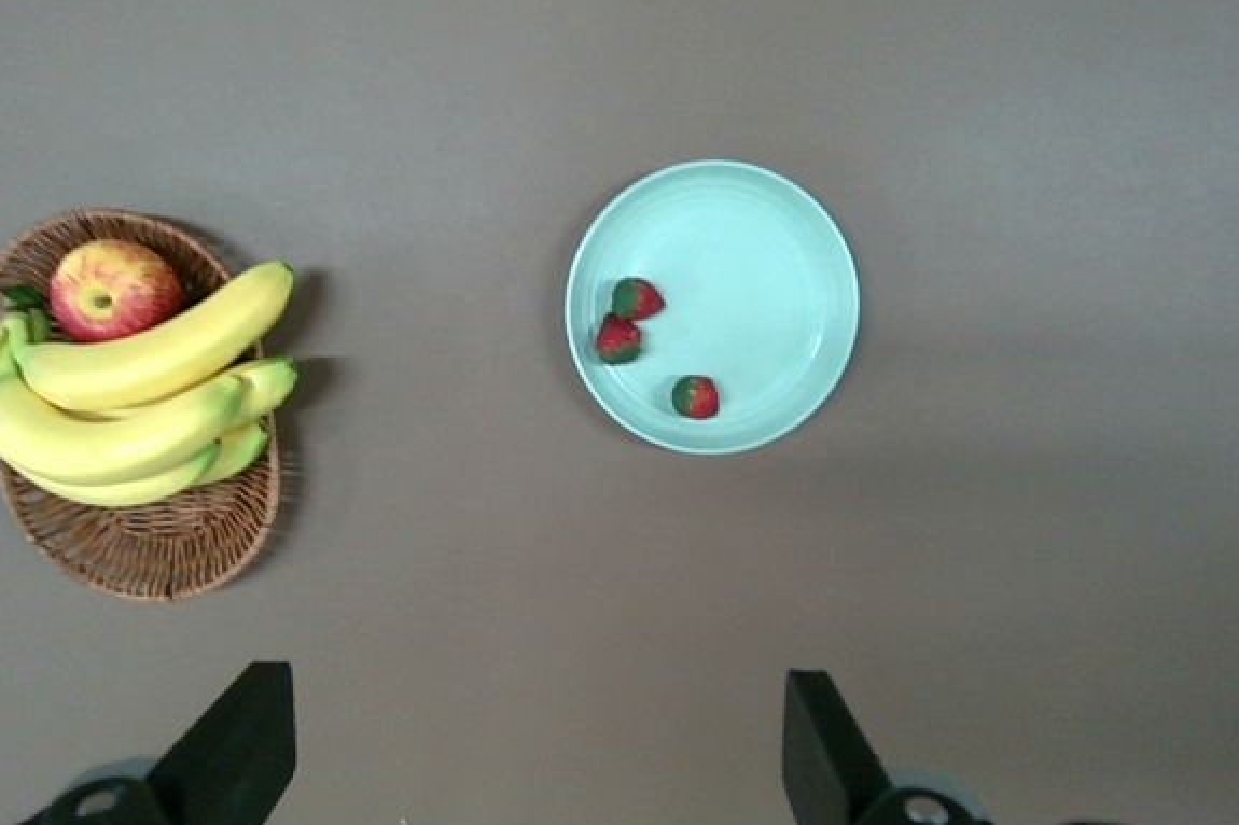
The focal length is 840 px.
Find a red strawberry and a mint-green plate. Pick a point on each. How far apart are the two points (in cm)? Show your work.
Red strawberry: at (617, 339), depth ≈ 56.8 cm
Mint-green plate: at (746, 257), depth ≈ 57.9 cm
Gap across the image ≈ 10.7 cm
Depth gap = 57.9 - 56.8 = 1.1 cm
Total distance = √(gap across the image² + depth gap²) = √(10.7² + 1.1²) = 10.8 cm
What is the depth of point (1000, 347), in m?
0.59
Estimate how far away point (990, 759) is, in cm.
64.9
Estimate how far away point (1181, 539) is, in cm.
61.4
